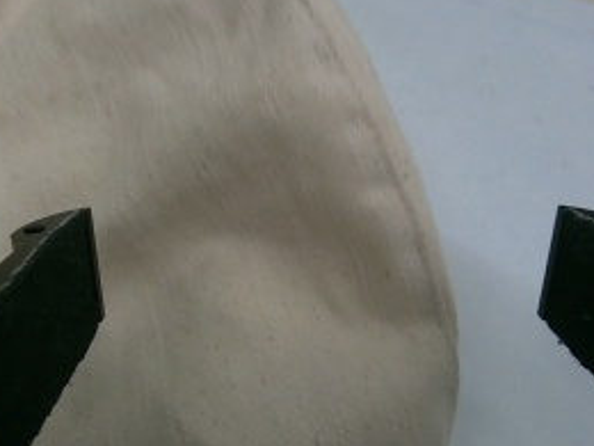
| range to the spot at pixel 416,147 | 0.18 m |
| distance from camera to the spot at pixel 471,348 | 0.14 m |
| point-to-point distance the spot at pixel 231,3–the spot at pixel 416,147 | 0.10 m |
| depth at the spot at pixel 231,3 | 0.10 m |
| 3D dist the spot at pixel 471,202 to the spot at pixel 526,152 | 0.03 m |
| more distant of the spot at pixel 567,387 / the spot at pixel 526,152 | the spot at pixel 526,152 |
